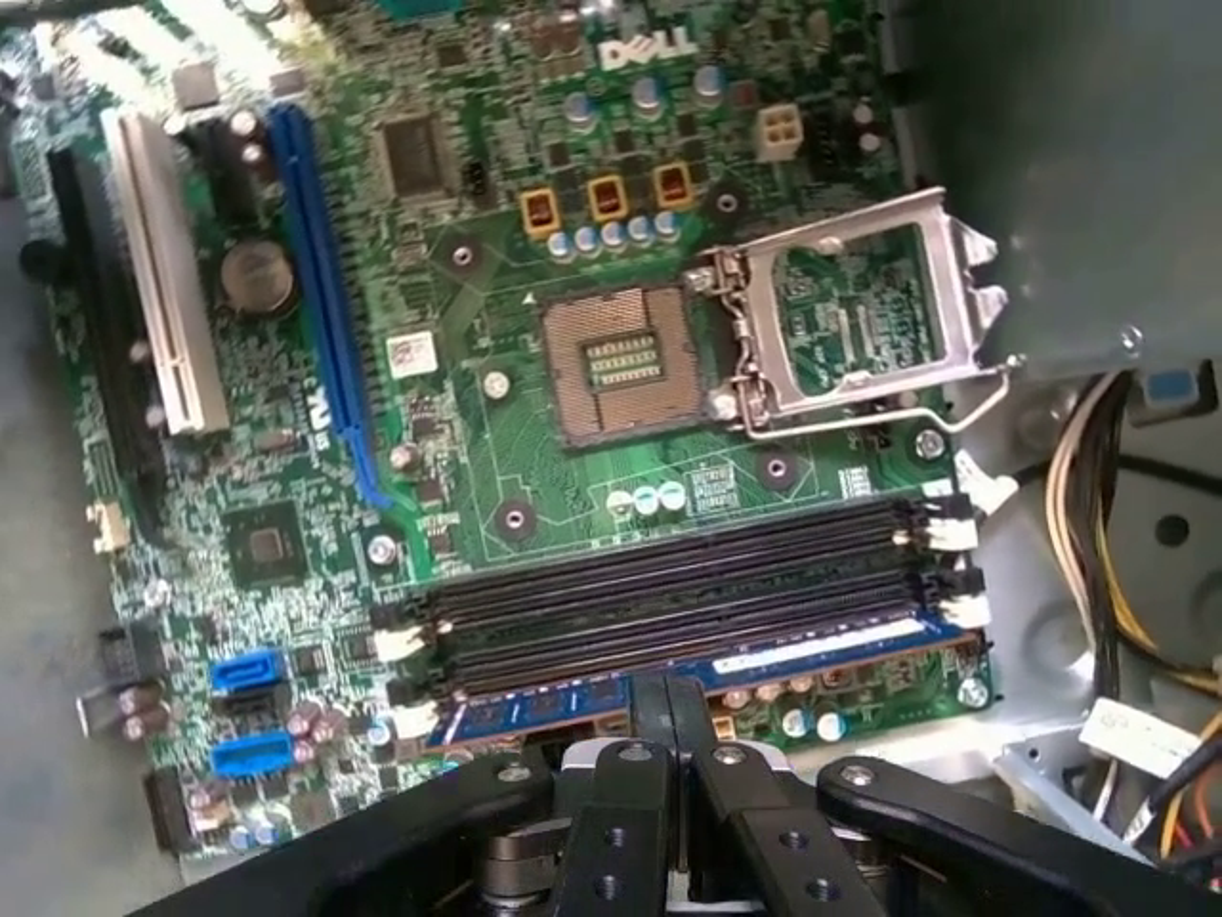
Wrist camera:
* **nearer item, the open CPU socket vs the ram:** ram
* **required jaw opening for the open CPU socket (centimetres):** 4
